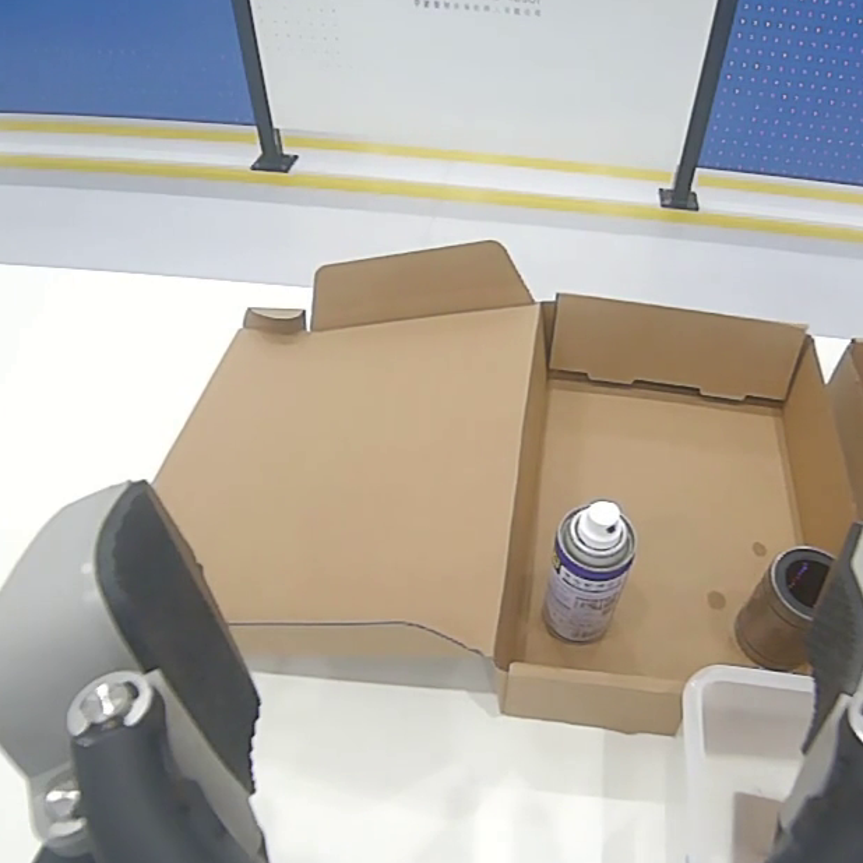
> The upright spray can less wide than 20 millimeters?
no
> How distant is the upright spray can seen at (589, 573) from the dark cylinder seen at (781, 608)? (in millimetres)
117
